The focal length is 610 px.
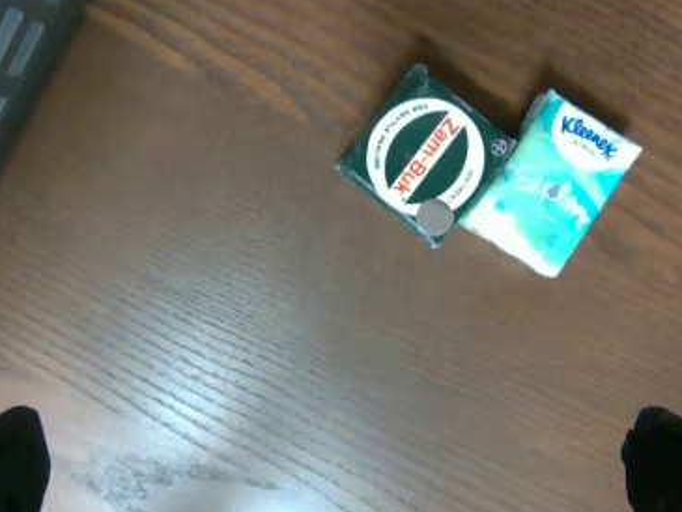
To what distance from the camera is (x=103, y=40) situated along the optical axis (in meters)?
0.302

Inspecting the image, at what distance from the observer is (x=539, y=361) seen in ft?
1.049

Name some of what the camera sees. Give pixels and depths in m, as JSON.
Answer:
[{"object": "green tin", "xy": [425, 157], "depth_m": 0.284}, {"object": "teal tissue pack", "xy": [555, 187], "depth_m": 0.280}]

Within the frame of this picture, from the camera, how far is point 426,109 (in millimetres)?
281

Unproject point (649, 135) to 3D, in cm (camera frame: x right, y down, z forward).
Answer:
(15.7, -6.1, 30.8)

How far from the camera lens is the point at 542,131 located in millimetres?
278

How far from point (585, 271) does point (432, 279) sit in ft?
0.259

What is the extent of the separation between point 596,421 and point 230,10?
285 mm

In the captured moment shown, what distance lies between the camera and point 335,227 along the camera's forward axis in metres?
0.312

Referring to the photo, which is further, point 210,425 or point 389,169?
point 210,425

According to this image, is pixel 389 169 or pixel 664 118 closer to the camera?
pixel 389 169

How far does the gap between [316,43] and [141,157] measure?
107 millimetres

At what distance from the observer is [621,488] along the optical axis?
32.7 centimetres

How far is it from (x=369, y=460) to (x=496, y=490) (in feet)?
0.227

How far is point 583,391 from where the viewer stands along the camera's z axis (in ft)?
1.055

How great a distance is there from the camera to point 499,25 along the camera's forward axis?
0.991 feet

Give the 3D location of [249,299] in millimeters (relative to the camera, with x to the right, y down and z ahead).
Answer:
(-48, 23, 316)
